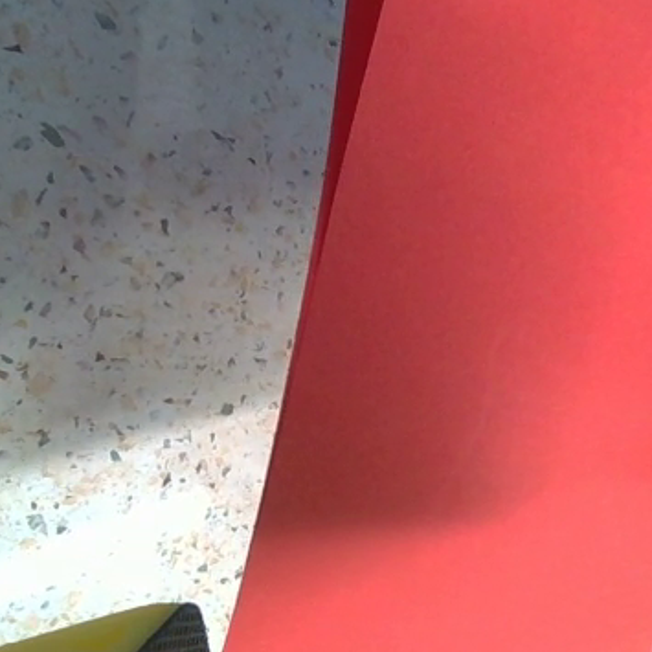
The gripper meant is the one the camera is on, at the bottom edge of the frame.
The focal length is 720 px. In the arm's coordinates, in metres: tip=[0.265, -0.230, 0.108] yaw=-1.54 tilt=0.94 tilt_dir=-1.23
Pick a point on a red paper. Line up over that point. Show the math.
Red paper: at (595, 193)
Going straight down, the gripper lands at: (360, 609)
Error right in the image ~ 0.027 m
Error up in the image ~ 0.056 m
Image right, in the arm's axes = (cos(yaw), sin(yaw)) = (cos(-1.54), sin(-1.54)) = (0.031, -1.000)
Image up, in the arm's axes = (-sin(yaw), cos(yaw)) = (1.000, 0.031)
Move = error right * image right + error up * image up = 0.027 * (0.031, -1.000) + 0.056 * (1.000, 0.031) = (0.057, -0.025) m
New position = tip + move = (0.265, -0.230) + (0.057, -0.025) = (0.322, -0.255) m
Distance to move = sqrt(0.057**2 + (-0.025)**2) = 0.062 m
Lined up before the move (within 0.02 m)? 0.062 >= 0.02, so no
